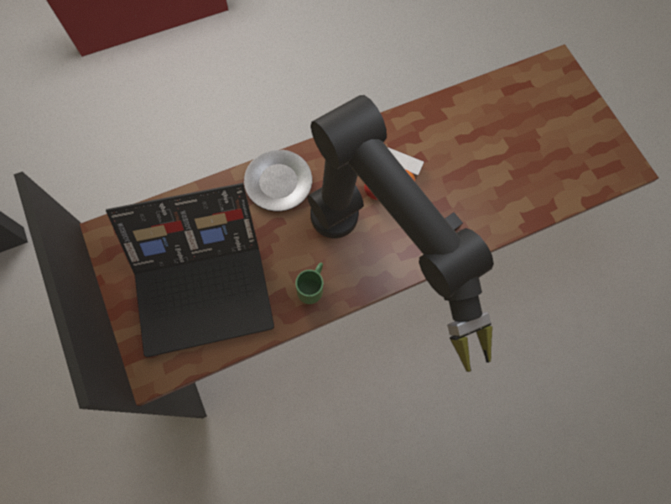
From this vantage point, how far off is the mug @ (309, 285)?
4.6 ft
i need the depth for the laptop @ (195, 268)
4.5 ft
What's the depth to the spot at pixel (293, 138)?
8.3 ft
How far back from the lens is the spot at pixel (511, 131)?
5.2 ft
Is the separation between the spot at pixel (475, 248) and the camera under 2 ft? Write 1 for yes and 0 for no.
0
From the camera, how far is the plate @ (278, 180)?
4.9 ft
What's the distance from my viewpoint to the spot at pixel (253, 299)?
4.5 ft
